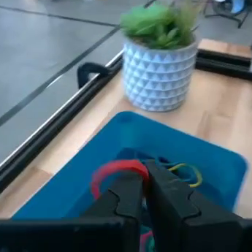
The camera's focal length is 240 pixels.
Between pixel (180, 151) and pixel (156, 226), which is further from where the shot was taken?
Comparing pixel (156, 226) with pixel (180, 151), the object at greater depth is pixel (180, 151).

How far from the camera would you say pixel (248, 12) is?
From where the picture was taken, pixel (248, 12) is about 133.7 inches away.

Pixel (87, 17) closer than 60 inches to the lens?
no

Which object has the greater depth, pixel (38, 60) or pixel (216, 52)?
Of pixel (38, 60) and pixel (216, 52), the camera is farther from pixel (38, 60).

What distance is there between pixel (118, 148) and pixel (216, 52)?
The real-world distance between pixel (118, 148) and pixel (216, 52) is approximately 15.2 inches.

